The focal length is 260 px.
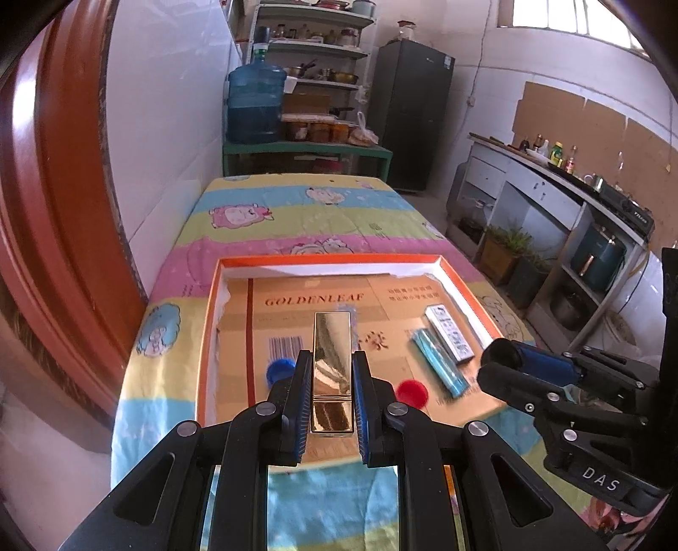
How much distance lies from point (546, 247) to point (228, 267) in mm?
1570

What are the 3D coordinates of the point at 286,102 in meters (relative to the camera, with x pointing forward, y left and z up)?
(1.001, 0.229, 0.898)

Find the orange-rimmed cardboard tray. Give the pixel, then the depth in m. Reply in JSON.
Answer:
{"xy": [335, 260], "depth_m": 0.323}

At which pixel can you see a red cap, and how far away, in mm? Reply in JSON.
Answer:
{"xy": [412, 392], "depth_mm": 213}

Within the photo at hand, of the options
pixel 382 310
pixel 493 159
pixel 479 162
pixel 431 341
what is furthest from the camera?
pixel 479 162

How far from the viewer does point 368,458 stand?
0.223ft

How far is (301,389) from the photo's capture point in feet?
0.304

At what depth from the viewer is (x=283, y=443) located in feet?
0.226

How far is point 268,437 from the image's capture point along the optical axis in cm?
7.2

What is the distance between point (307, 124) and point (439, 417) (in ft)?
4.118

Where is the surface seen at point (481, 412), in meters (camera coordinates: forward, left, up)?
(0.207, -0.144, -0.120)

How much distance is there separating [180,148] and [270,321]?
39.4cm

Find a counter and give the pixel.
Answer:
(572, 191)

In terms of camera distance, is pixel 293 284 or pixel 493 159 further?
pixel 493 159

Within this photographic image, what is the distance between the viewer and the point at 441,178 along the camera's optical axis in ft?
7.324

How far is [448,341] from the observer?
0.261 metres

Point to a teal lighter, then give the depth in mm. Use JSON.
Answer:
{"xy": [439, 363], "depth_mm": 236}

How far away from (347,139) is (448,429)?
134.5 cm

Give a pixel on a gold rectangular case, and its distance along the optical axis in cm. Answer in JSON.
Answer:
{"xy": [332, 360], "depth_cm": 11.5}

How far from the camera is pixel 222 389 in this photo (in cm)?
19.8

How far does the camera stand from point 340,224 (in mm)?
455
